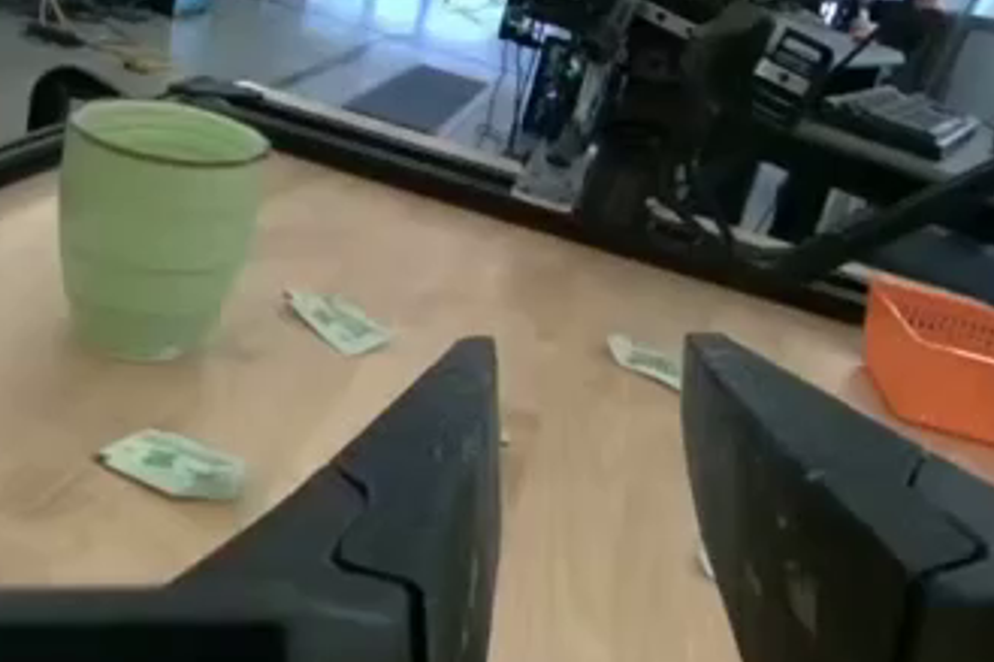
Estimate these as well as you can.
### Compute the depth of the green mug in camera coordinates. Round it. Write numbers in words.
Forty-one centimetres.

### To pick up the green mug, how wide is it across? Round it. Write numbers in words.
Eight centimetres.

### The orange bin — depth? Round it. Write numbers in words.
Fifty-eight centimetres.

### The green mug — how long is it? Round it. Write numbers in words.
Twelve centimetres.

